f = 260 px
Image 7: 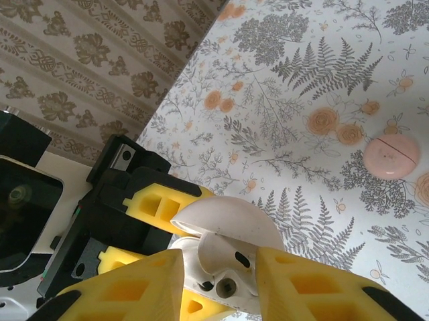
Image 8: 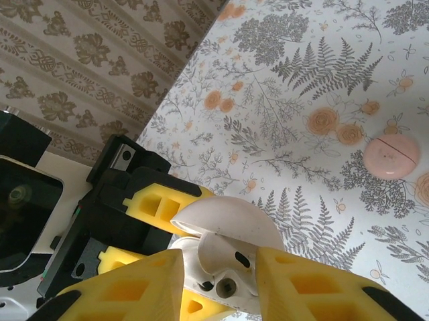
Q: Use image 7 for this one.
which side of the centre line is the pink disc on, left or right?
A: Right.
